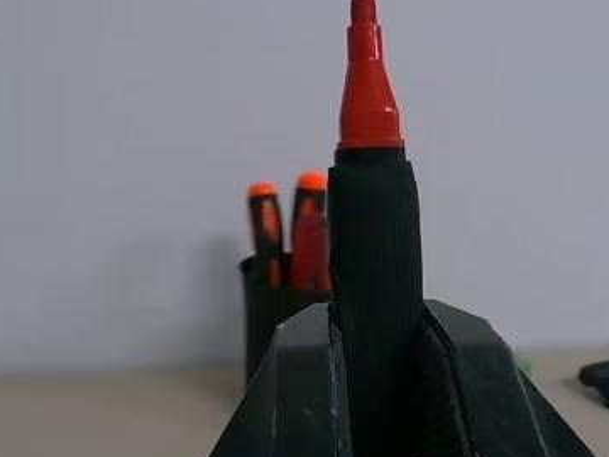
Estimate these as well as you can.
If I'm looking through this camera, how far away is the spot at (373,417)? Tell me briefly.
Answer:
In this image, the depth of the spot at (373,417) is roughly 0.086 m.
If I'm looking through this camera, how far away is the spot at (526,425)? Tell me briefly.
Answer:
In this image, the depth of the spot at (526,425) is roughly 0.066 m.
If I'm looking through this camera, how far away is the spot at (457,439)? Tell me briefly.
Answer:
In this image, the depth of the spot at (457,439) is roughly 0.066 m.
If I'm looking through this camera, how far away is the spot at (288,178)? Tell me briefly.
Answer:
In this image, the depth of the spot at (288,178) is roughly 0.546 m.
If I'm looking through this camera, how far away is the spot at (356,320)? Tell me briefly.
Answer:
In this image, the depth of the spot at (356,320) is roughly 0.090 m.
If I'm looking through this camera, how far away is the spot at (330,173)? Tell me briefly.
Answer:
In this image, the depth of the spot at (330,173) is roughly 0.096 m.
